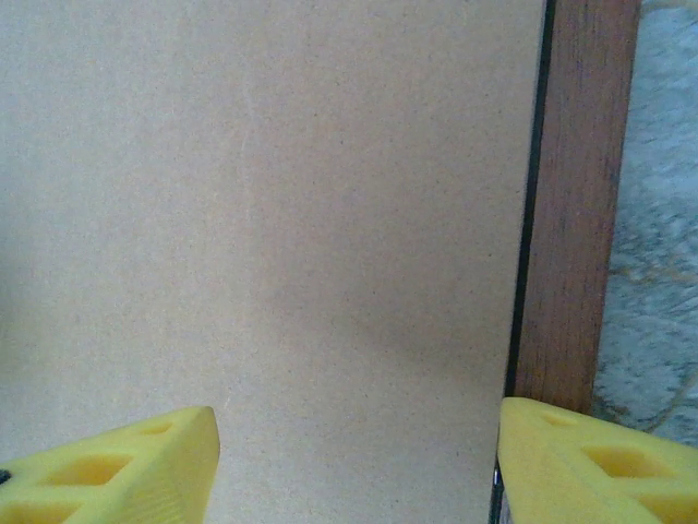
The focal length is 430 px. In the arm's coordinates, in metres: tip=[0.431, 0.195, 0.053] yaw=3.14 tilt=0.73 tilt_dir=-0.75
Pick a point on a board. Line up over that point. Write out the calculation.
Board: pixel (273, 207)
Where the gripper would land: (413, 391)
Gap right in the image ~ -0.051 m
Gap up in the image ~ 0.057 m
Image right, in the arm's axes = (cos(yaw), sin(yaw)) = (cos(3.14), sin(3.14)) = (-1.000, 0.002)
Image up, in the arm's axes = (-sin(yaw), cos(yaw)) = (-0.002, -1.000)
Move = gap right * image right + gap up * image up = -0.051 * (-1.000, 0.002) + 0.057 * (-0.002, -1.000) = (0.051, -0.057) m
Goal = tip + move = (0.431, 0.195) + (0.051, -0.057) = (0.482, 0.138) m
Length of the move = sqrt(0.051**2 + (-0.057)**2) = 0.076 m
Lined up before moving (within 0.02 m)? 0.076 >= 0.02, so no
